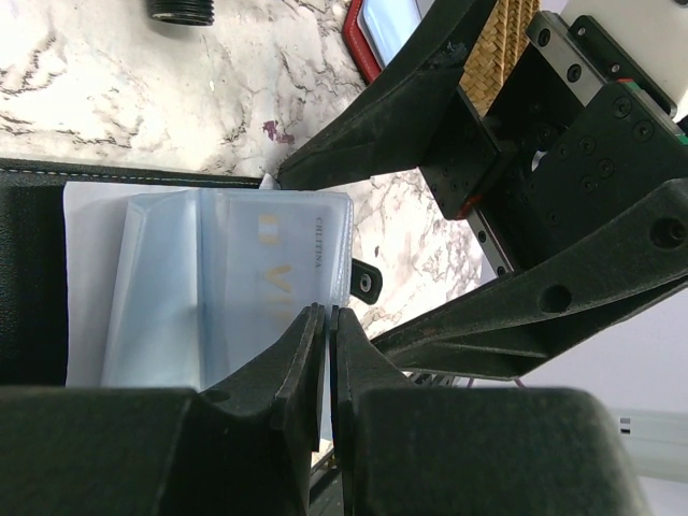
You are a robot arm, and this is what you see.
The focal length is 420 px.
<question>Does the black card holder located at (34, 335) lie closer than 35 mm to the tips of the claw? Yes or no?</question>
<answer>no</answer>
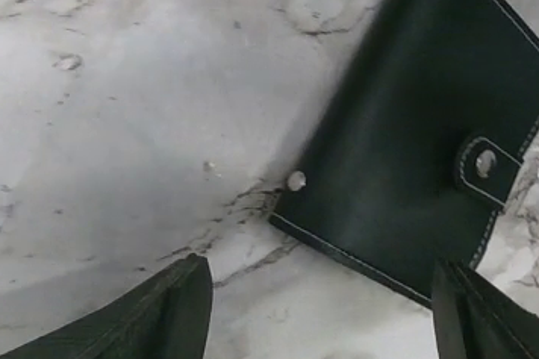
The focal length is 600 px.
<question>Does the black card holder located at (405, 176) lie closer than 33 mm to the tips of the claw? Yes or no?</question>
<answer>no</answer>
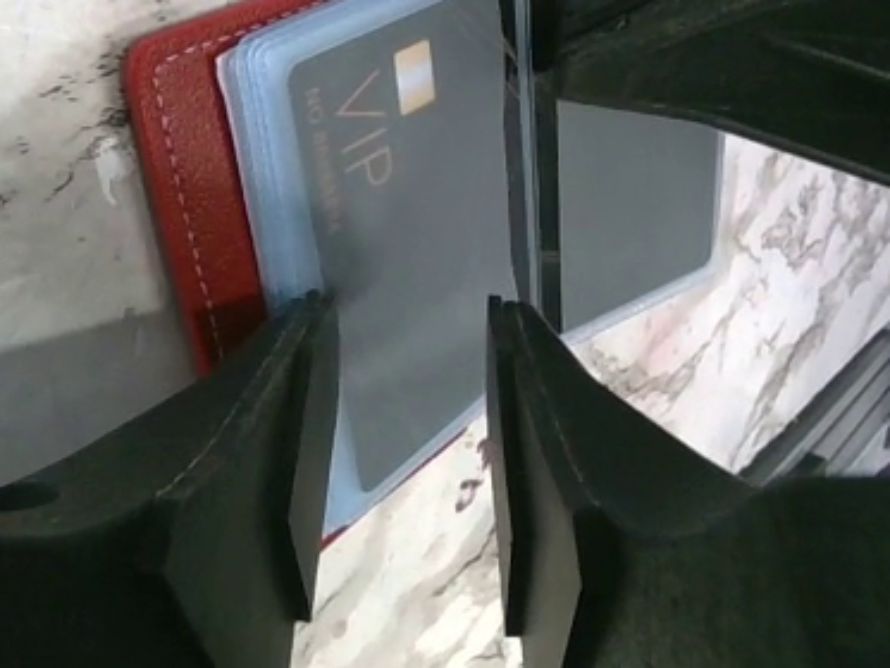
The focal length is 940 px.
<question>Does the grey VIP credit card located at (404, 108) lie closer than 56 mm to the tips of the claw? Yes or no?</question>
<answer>yes</answer>
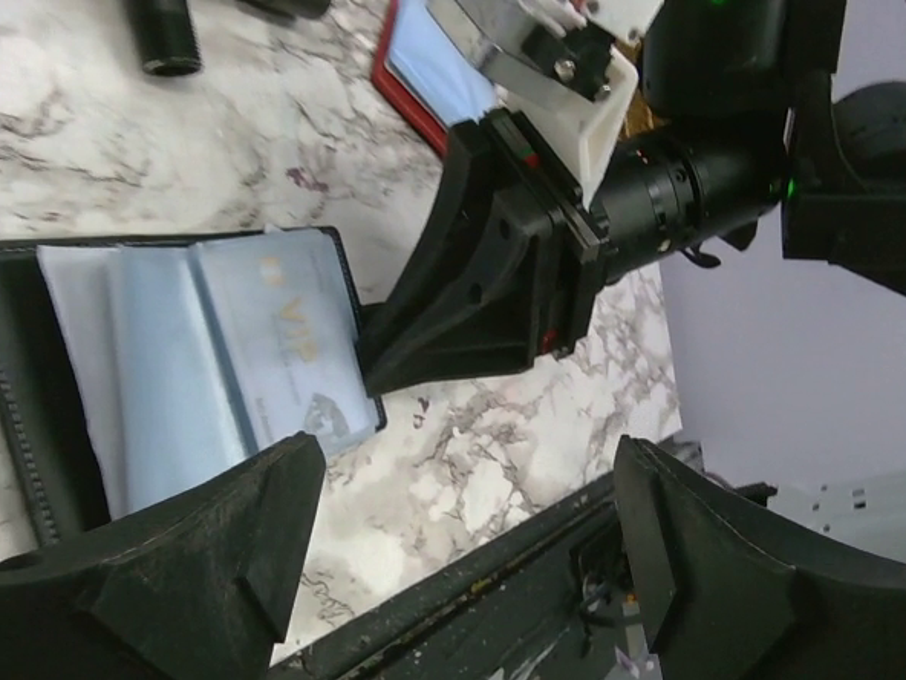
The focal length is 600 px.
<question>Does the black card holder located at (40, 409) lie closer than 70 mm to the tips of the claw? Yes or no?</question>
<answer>no</answer>
